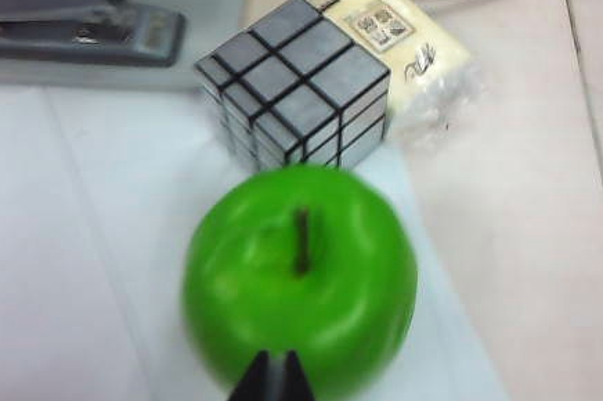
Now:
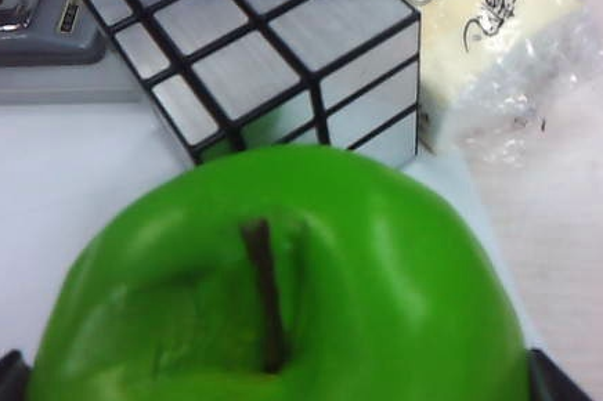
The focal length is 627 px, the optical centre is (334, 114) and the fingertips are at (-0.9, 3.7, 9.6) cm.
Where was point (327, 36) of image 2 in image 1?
[342, 85]
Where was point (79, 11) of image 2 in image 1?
[160, 32]
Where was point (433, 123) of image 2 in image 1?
[386, 124]
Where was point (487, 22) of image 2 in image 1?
[418, 66]
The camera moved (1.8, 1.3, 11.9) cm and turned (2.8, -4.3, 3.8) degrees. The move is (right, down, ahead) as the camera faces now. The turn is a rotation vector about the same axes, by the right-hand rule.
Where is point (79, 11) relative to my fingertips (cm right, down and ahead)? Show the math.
Match in image 1: (160, 32)
Lens distortion: small
Without the rotation = (160, 32) rotated by (-2.8, 4.3, -3.8) degrees = (207, 74)
Shift in x = 207 - 79 = 128 px
Pixels from centre = 207 - 334 = -127 px
Depth = (focal length · move right - pixels from centre · move ahead) / shift = (627 · 1.8 - (-127) · 11.9) / 128 = (1128.6 - (-1511.3)) / 128 = 2639.9 / 128 = 20.6 cm
Right of the camera = (x - centre x) · depth / focal length = (79 - 334) · 20.6 / 627 = -8.4 cm
Down from the camera = (y - centre y) · depth / focal length = (11 - 114) · 20.6 / 627 = -3.4 cm
From the fingertips = (right, down, depth) - fingertips = (-8.4, -3.4, 20.6) - (-0.9, 3.7, 9.6) = (-7.5, -7.1, 11.0) cm
Is that point where the fingertips would close? no
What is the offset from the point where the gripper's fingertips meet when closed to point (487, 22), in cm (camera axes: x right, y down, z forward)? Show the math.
Match in image 1: (418, 66)
Lens distortion: small
Without the rotation = (418, 66) rotated by (-2.8, 4.3, -3.8) degrees = (464, 89)
Shift in y = 89 - 22 = 67 px
Pixels from centre = 89 - 114 = -25 px
Depth = (focal length · move down - pixels from centre · move ahead) / shift = (627 · 1.3 - (-25) · 11.9) / 67 = (815.1 - (-297.5)) / 67 = 1112.6 / 67 = 16.6 cm
Right of the camera = (x - centre x) · depth / focal length = (487 - 334) · 16.6 / 627 = 4.1 cm
Down from the camera = (y - centre y) · depth / focal length = (22 - 114) · 16.6 / 627 = -2.4 cm
From the fingertips = (right, down, depth) - fingertips = (4.1, -2.4, 16.6) - (-0.9, 3.7, 9.6) = (5.0, -6.1, 7.0) cm
Is that point where the fingertips would close? no
